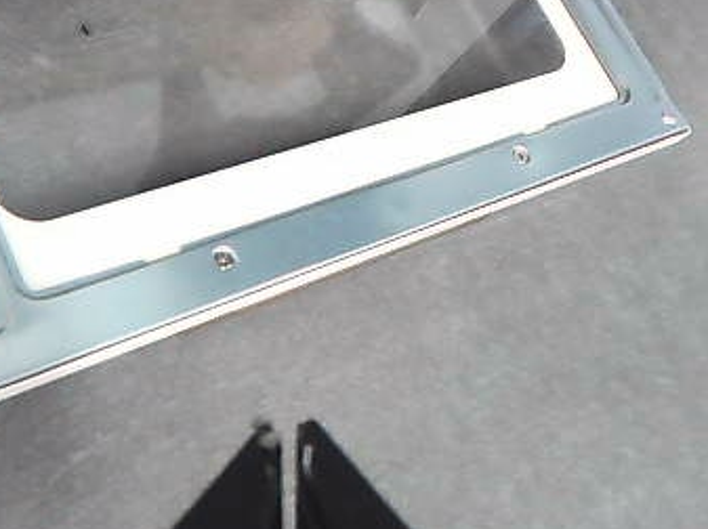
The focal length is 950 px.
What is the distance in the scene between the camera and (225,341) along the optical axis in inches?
11.81

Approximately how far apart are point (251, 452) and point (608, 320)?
11.42 inches

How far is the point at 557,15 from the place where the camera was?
370mm

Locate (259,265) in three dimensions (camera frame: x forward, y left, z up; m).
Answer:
(0.266, 0.026, 0.000)

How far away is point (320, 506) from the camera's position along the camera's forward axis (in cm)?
9.6

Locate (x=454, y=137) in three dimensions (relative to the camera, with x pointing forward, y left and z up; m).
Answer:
(0.320, -0.034, 0.043)

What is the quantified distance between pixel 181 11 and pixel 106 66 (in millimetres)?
40

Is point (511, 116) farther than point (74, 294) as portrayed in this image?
Yes

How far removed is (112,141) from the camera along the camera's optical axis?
30.7 cm

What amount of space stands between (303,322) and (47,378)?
0.342 feet

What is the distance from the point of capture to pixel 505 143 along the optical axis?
0.33m

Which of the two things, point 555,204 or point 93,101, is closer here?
point 93,101

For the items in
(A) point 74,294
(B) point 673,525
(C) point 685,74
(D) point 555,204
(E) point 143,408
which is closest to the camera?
(A) point 74,294

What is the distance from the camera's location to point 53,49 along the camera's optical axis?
310 mm

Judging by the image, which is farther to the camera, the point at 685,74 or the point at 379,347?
the point at 685,74

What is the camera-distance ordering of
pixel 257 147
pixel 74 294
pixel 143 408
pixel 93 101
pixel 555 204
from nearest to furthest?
1. pixel 74 294
2. pixel 143 408
3. pixel 93 101
4. pixel 257 147
5. pixel 555 204

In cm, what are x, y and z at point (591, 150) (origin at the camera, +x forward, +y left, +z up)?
(34.5, -8.4, 4.1)

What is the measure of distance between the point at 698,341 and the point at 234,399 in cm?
20.3

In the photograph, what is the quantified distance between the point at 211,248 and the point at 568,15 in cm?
18.9

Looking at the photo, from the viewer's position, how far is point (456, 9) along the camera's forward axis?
405mm

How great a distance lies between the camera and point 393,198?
0.30 metres

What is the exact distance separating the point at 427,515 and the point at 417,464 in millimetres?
16

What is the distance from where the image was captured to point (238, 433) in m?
0.29
